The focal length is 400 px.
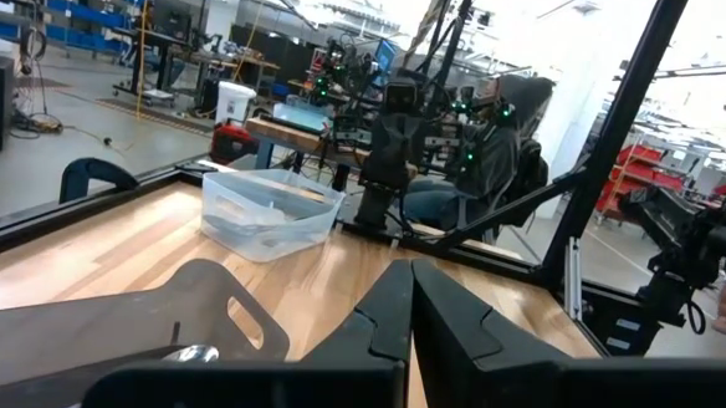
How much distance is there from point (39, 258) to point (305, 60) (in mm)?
5037

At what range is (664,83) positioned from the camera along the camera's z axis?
4.756 m

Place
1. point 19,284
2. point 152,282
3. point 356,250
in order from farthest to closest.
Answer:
point 356,250 > point 152,282 > point 19,284

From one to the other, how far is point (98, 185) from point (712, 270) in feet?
3.485

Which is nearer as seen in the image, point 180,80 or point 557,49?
point 557,49

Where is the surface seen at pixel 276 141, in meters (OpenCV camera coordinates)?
(-0.372, -0.272, 1.758)

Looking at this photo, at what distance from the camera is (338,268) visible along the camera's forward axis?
597 millimetres

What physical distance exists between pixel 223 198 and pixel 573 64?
5400mm

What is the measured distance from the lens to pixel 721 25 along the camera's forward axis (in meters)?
3.939

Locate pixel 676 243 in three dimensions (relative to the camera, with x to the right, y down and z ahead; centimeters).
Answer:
(59.5, 7.4, 73.6)

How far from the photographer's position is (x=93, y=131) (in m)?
3.768

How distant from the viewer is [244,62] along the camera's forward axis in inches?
202.75

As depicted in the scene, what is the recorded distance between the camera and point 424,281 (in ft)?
0.292

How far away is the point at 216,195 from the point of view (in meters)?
0.558

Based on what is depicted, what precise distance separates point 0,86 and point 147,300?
3.394 m

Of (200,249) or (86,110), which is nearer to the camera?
(200,249)

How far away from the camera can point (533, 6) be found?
482.3 centimetres

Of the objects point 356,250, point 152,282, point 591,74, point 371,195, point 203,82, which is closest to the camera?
point 152,282

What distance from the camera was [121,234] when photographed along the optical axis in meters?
0.515

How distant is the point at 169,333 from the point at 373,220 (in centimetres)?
45.7

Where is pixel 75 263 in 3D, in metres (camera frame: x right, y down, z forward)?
(-0.305, 0.063, 0.432)

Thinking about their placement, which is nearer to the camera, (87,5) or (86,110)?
(86,110)

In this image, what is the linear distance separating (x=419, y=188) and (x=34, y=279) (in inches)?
75.61
